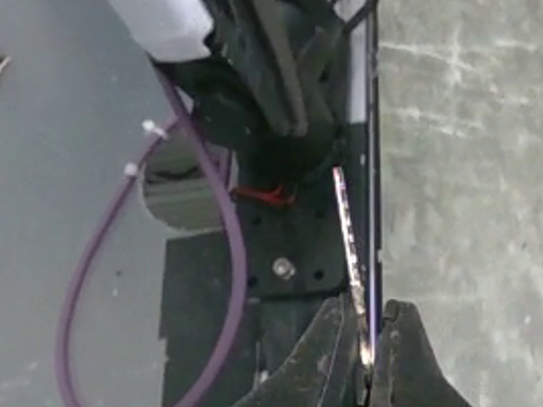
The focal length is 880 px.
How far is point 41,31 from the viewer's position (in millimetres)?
699

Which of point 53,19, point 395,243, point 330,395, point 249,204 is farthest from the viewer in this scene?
point 53,19

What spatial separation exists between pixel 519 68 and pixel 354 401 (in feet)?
1.587

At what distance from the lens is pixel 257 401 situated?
0.329 feet

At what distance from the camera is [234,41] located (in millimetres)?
419

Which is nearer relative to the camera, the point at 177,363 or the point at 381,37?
the point at 177,363

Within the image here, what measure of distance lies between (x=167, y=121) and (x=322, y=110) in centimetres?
13.7

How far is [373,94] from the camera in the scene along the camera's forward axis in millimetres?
577

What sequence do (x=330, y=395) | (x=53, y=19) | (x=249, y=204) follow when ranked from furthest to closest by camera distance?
1. (x=53, y=19)
2. (x=249, y=204)
3. (x=330, y=395)

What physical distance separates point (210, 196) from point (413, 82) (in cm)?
14.9

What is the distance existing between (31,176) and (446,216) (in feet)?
0.953

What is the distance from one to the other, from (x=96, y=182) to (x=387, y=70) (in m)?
0.207

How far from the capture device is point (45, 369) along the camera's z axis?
1.817ft

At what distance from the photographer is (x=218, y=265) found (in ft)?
1.787

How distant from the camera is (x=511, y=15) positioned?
1.861 feet

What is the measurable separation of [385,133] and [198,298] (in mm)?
154

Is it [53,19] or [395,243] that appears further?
[53,19]

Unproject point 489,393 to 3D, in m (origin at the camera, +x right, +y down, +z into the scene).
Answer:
(0.116, 0.101, 0.456)

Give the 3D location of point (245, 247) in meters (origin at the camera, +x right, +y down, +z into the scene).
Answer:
(-0.014, 0.026, 0.540)

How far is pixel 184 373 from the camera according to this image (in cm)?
51.8

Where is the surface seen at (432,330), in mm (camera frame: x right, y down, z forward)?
(90, 71, 483)

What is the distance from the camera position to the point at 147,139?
23.97 inches

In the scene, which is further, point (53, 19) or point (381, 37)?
point (53, 19)
